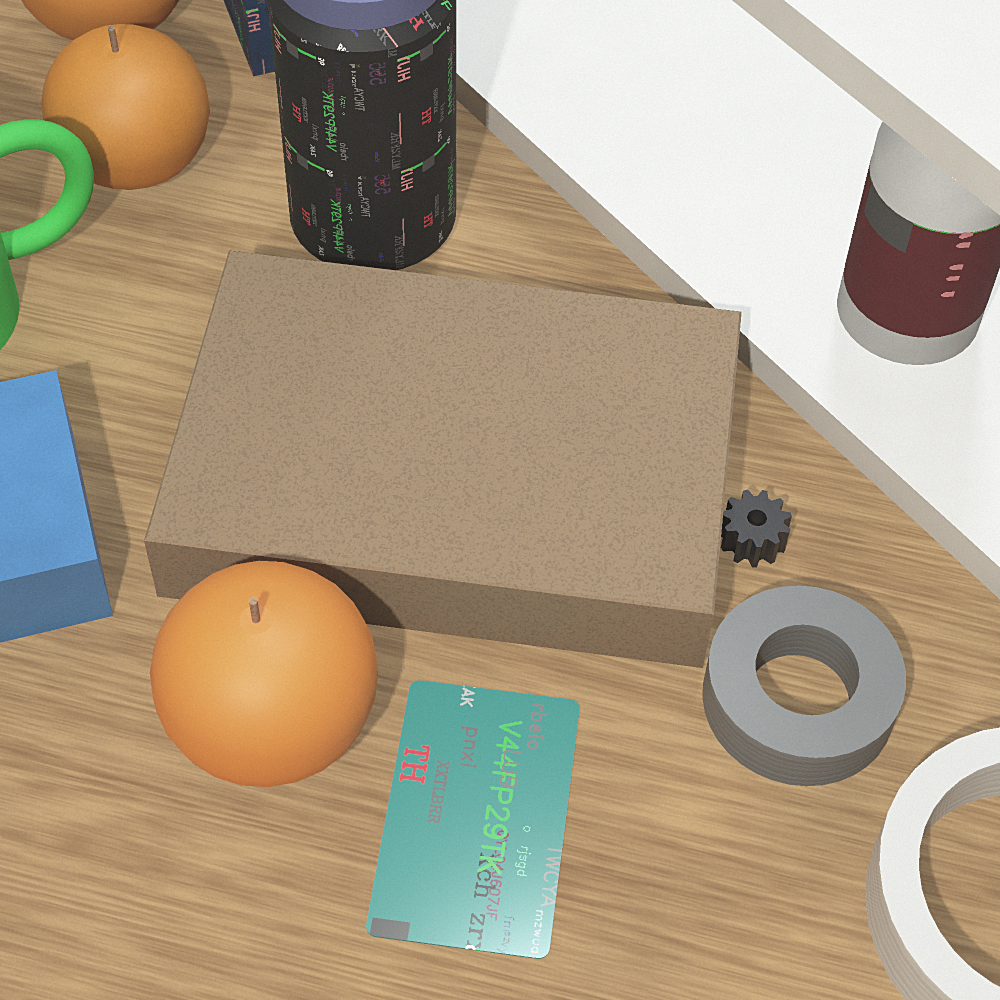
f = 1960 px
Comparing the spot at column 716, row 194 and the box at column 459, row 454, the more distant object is the spot at column 716, row 194.
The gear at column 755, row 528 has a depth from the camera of 64.2 cm.
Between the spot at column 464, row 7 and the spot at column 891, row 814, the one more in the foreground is the spot at column 891, row 814.
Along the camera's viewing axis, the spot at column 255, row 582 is 57.0 cm out.
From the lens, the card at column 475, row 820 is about 59.3 cm away.
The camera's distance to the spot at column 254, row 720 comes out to 55.5 cm.
